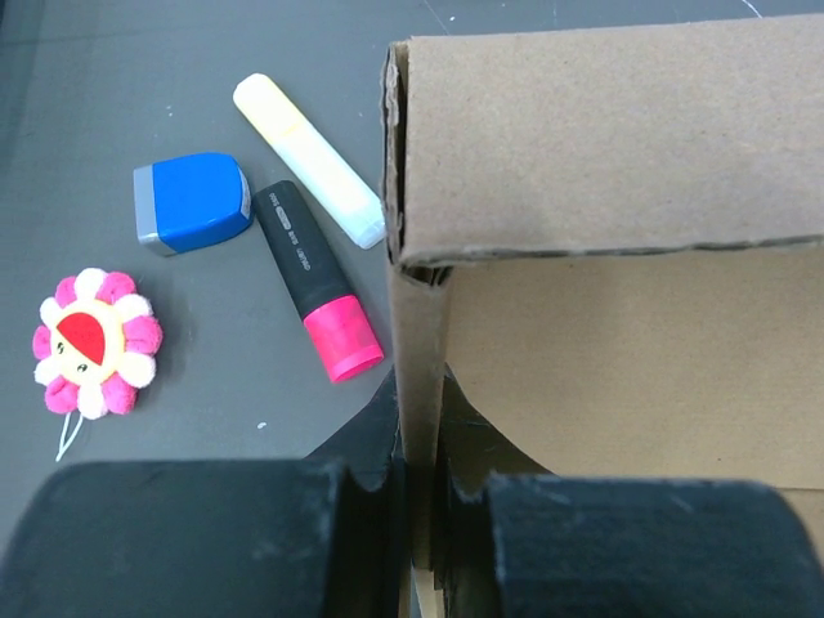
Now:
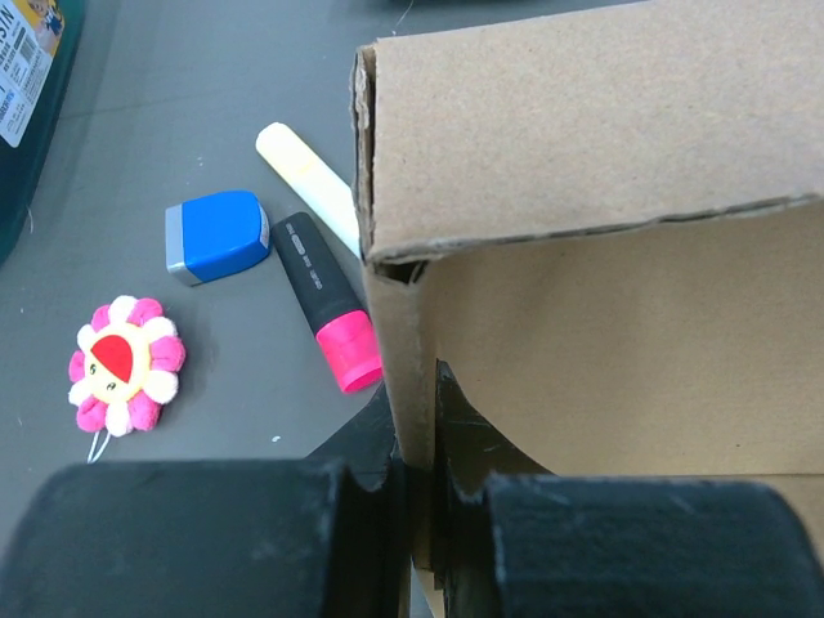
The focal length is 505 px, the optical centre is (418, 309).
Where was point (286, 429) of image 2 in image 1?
[272, 416]
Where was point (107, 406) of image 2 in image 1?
[78, 387]
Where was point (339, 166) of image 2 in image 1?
[327, 130]
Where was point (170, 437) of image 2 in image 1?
[150, 421]
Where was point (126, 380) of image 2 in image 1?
[99, 362]
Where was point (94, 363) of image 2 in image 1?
[61, 342]
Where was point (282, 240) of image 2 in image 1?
[265, 211]
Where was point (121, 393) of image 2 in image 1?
[94, 375]
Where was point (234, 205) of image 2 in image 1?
[212, 170]
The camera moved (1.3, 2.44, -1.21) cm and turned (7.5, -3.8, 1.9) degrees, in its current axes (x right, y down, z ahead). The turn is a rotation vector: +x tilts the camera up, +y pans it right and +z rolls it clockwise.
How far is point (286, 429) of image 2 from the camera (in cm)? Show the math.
In image 1: (272, 416)
Lens distortion: small
Corrected for the turn = (272, 416) rotated by (-7.5, 3.8, -1.9) degrees = (308, 489)
Shift in y = 489 - 429 = 60 px
Pixels from centre = 489 - 309 = 180 px
Depth = (focal length × move down - pixels from centre × move ahead) / shift = (505 × 2.44 - 180 × (-1.21)) / 60 = (1232.2 - (-217.8)) / 60 = 1450 / 60 = 24.2 cm
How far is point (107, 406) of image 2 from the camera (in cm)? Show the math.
In image 1: (78, 387)
Lens distortion: small
Corrected for the turn = (78, 387) rotated by (-7.5, 3.8, -1.9) degrees = (119, 462)
Shift in y = 462 - 406 = 56 px
Pixels from centre = 462 - 309 = 153 px
Depth = (focal length × move down - pixels from centre × move ahead) / shift = (505 × 2.44 - 153 × (-1.21)) / 56 = (1232.2 - (-185.13)) / 56 = 1417.33 / 56 = 25.3 cm
